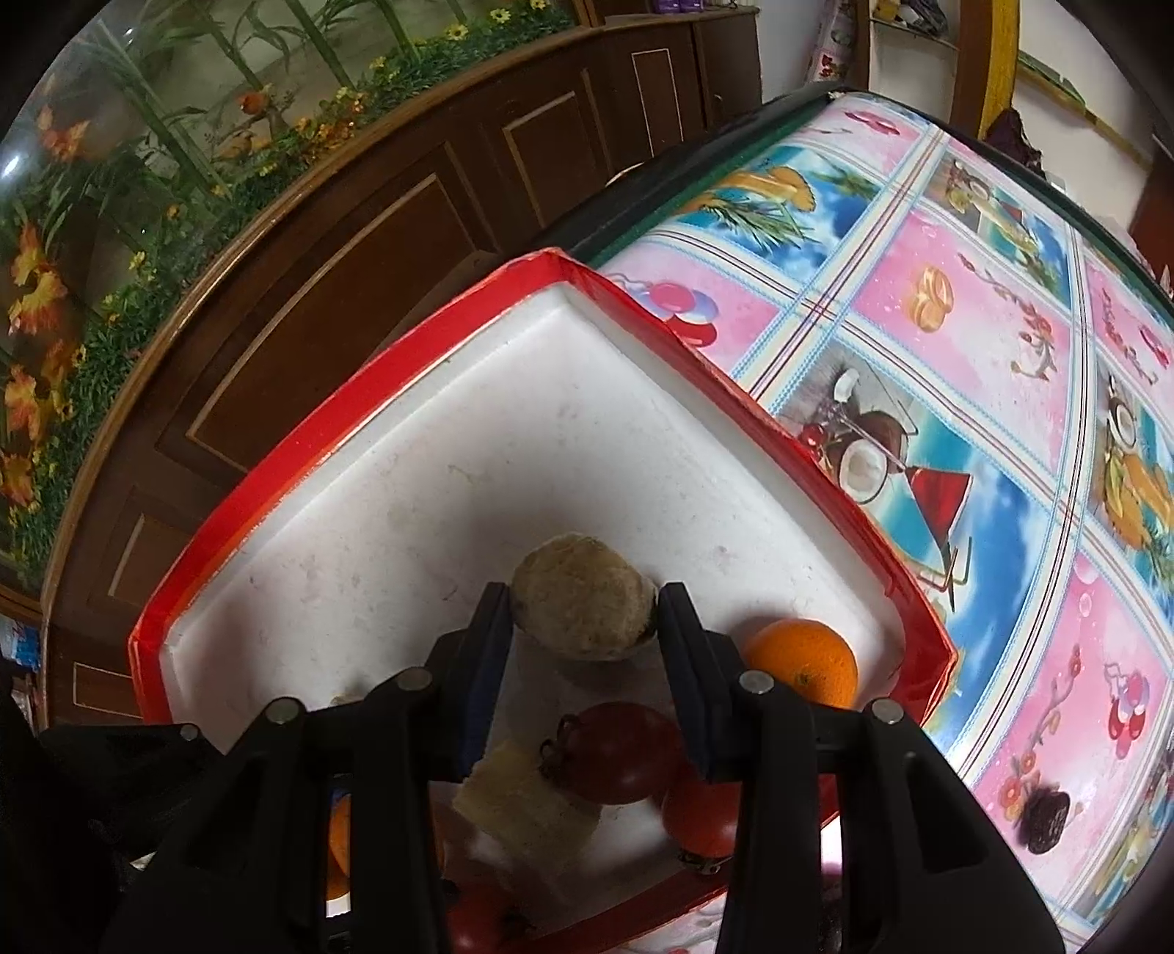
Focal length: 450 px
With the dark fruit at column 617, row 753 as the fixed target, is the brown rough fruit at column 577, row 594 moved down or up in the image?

down

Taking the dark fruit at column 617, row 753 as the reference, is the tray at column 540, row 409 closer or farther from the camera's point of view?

farther

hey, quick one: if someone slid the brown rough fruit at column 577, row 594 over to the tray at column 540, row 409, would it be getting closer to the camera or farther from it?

farther

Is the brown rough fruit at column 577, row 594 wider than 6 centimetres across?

nope

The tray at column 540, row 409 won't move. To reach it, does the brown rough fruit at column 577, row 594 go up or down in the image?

up

